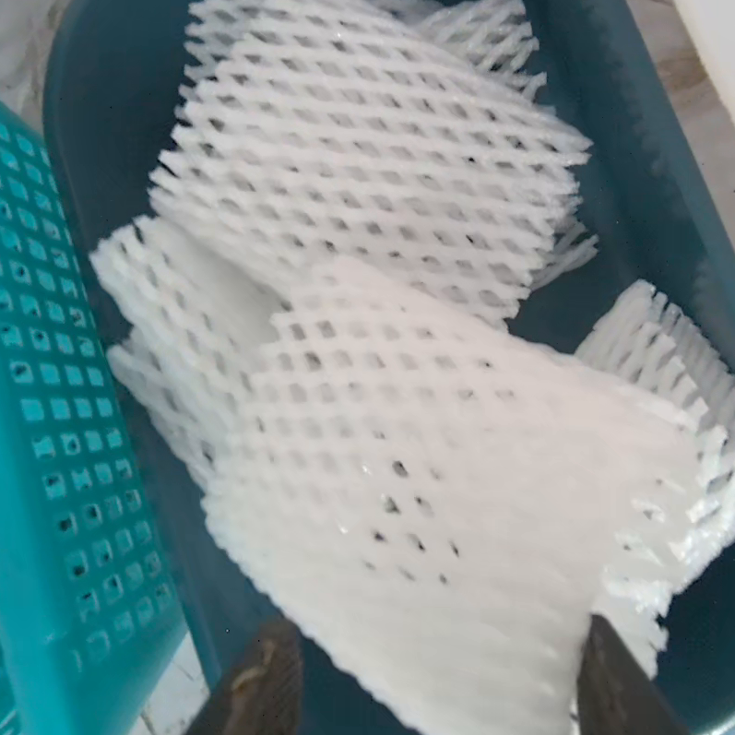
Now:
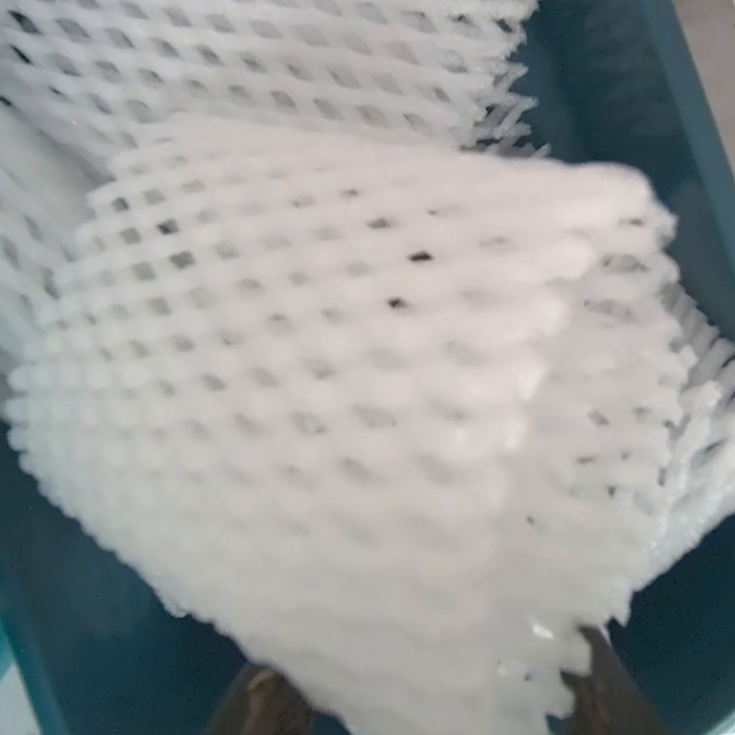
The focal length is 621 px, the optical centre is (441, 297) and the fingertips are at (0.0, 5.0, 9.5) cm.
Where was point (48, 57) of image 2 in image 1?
[220, 202]
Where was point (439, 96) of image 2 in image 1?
[526, 224]
